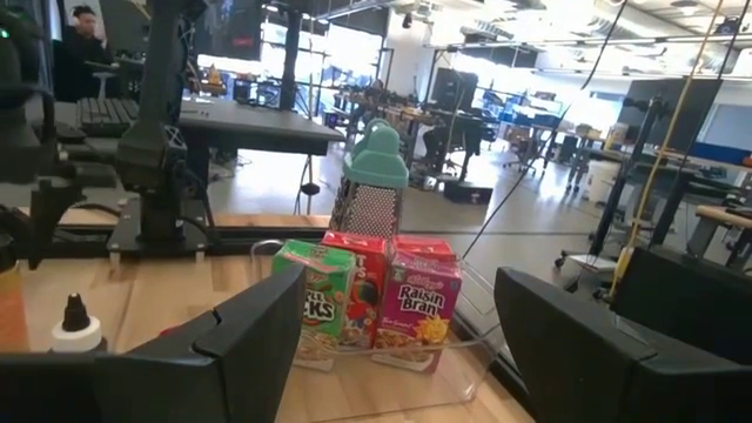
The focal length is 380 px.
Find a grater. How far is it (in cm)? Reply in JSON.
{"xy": [370, 192], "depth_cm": 47.0}
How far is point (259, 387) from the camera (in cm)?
7.4
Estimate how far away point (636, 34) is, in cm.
473.4
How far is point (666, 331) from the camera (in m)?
1.942
